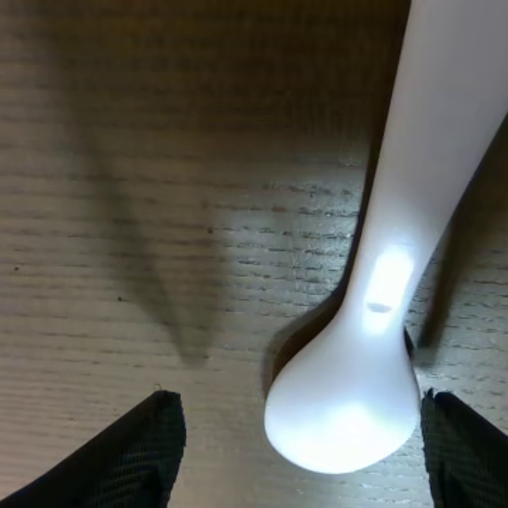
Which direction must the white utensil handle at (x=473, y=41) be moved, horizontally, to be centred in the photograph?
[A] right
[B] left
[B] left
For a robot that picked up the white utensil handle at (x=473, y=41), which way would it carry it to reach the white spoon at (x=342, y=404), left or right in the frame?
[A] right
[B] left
[B] left
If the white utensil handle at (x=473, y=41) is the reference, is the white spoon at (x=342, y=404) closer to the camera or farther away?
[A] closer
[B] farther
[B] farther
